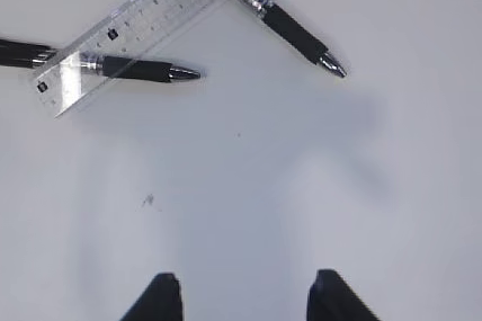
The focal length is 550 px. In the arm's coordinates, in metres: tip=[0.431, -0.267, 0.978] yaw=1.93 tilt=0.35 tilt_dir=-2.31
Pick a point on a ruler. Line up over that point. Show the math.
Ruler: pixel (167, 5)
Spot straight below the gripper: (289, 180)
Gap right in the picture ≈ -0.067 m
Gap up in the picture ≈ 0.096 m
Picture right, in the arm's axes = (cos(yaw), sin(yaw)) = (cos(1.93), sin(1.93)) = (-0.352, 0.936)
Picture up, in the arm's axes = (-sin(yaw), cos(yaw)) = (-0.936, -0.352)
Move = gap right × picture right + gap up × picture up = -0.067 × (-0.352, 0.936) + 0.096 × (-0.936, -0.352) = (-0.066, -0.097) m
New position = tip + move = (0.431, -0.267) + (-0.066, -0.097) = (0.365, -0.364) m
Length of the move = √((-0.066)² + (-0.097)²) = 0.117 m
Lined up already (within 0.02 m)? 0.117 ≥ 0.02, so no
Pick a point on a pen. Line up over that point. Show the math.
Pen: pixel (296, 35)
Spot straight below the gripper: (289, 180)
Gap right in the picture ≈ 0.004 m
Gap up in the picture ≈ 0.079 m
Picture right, in the arm's axes = (cos(yaw), sin(yaw)) = (cos(1.93), sin(1.93)) = (-0.352, 0.936)
Picture up, in the arm's axes = (-sin(yaw), cos(yaw)) = (-0.936, -0.352)
Move = gap right × picture right + gap up × picture up = 0.004 × (-0.352, 0.936) + 0.079 × (-0.936, -0.352) = (-0.075, -0.024) m
New position = tip + move = (0.431, -0.267) + (-0.075, -0.024) = (0.356, -0.291) m
Length of the move = √((-0.075)² + (-0.024)²) = 0.079 m
Lined up already (within 0.02 m)? 0.079 ≥ 0.02, so no
